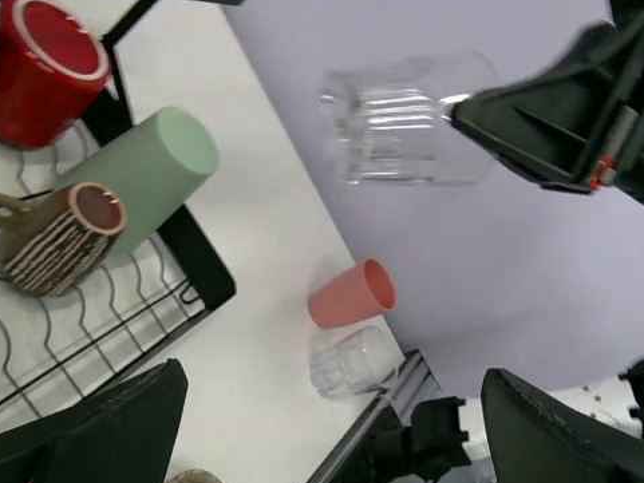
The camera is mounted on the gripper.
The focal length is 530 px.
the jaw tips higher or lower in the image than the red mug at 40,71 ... lower
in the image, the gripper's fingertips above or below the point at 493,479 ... above
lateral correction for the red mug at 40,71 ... left
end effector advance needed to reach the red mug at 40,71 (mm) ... 300
